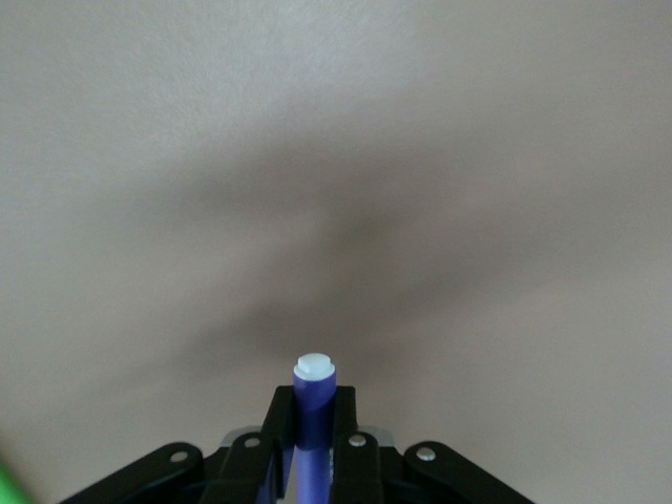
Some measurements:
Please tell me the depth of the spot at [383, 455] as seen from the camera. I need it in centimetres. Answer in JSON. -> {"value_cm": 11.9}
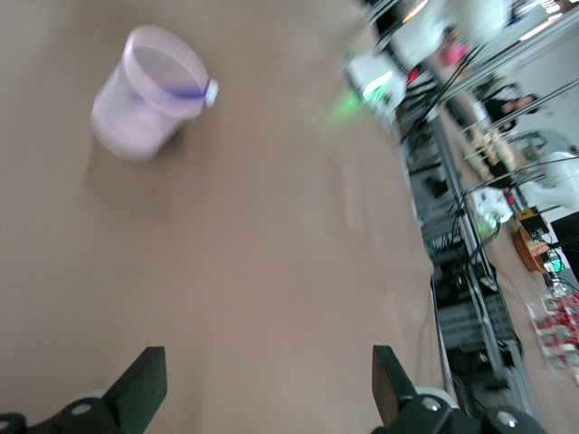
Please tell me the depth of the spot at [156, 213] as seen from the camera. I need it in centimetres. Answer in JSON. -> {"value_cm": 39.8}
